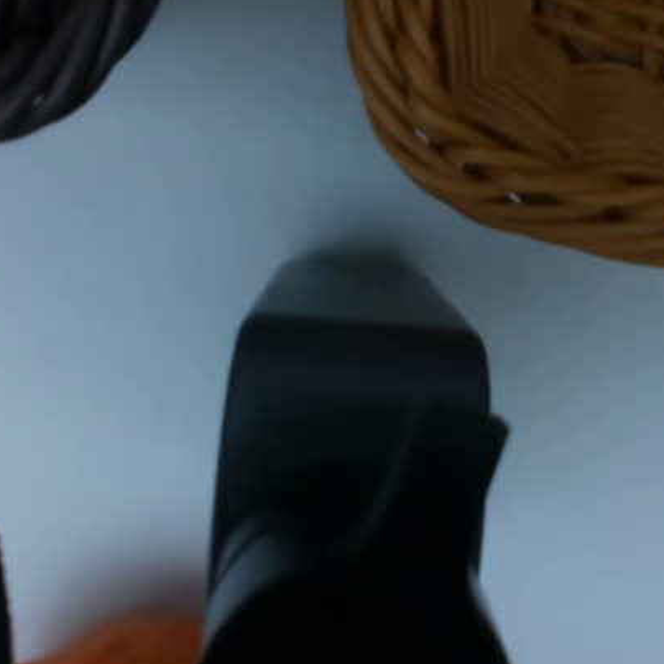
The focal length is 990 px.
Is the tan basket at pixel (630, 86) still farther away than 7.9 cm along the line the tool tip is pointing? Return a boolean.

True

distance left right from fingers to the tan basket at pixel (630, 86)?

2.2 in right.

